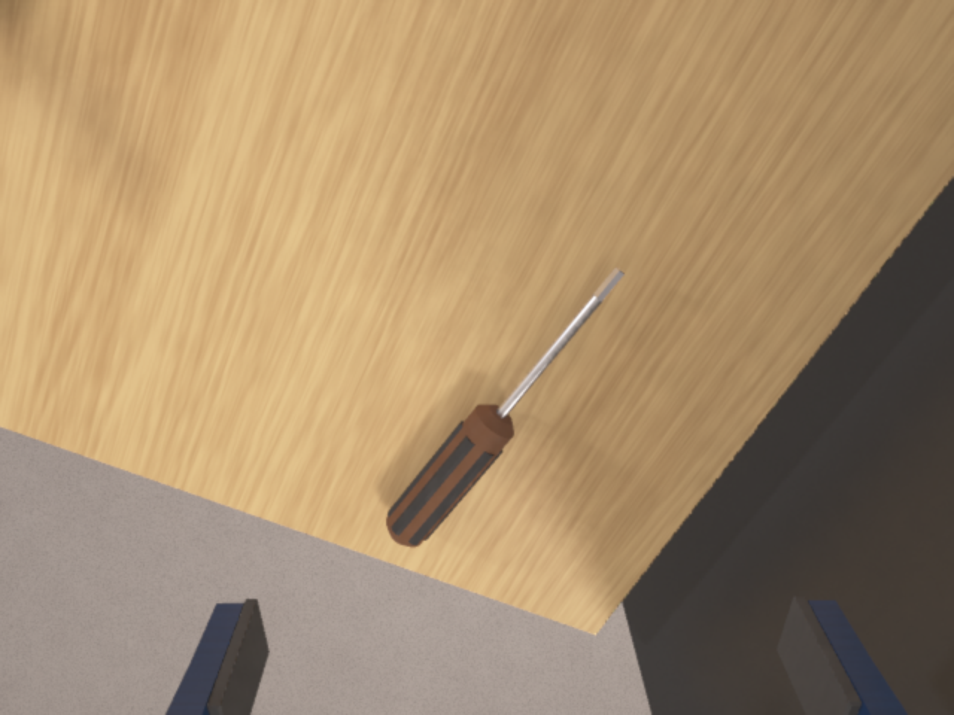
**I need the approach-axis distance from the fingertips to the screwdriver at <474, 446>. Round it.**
about 7 cm

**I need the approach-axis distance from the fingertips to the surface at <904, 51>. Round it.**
about 9 cm

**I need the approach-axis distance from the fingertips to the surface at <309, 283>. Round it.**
about 9 cm

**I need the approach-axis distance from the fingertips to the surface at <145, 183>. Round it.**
about 9 cm

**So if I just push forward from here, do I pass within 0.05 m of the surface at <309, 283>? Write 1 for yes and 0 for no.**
0

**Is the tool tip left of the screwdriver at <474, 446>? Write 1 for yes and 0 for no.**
0

